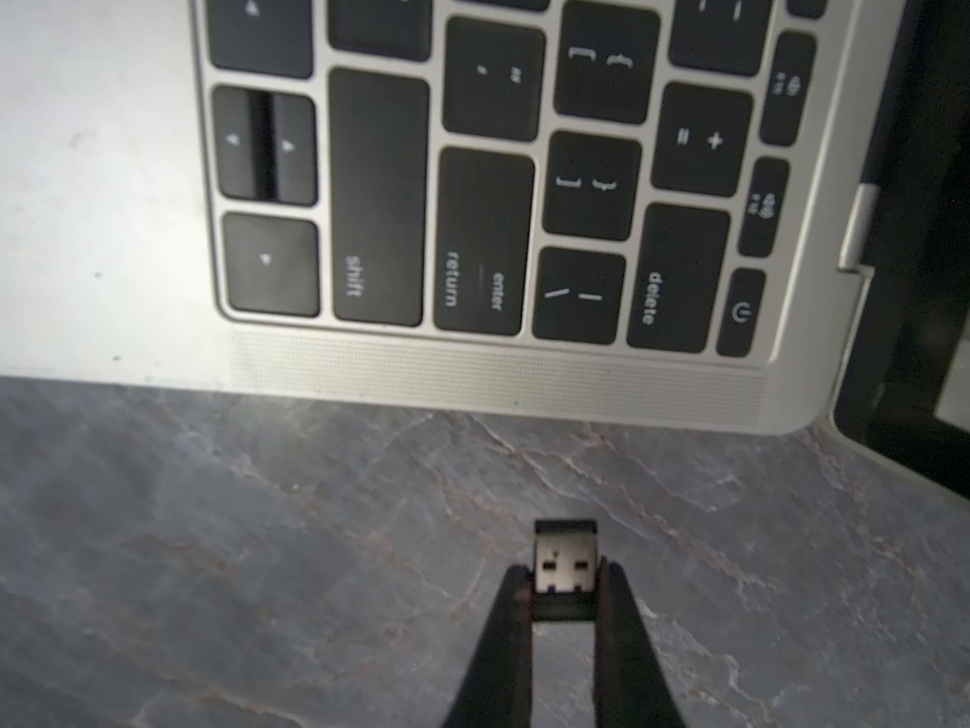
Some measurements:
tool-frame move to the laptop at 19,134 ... left by 8.4 centimeters, up by 8.0 centimeters and forward by 1.5 centimeters
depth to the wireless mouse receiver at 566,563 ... 9.0 centimeters
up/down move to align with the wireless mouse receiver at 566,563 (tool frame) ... up by 1.0 centimeters
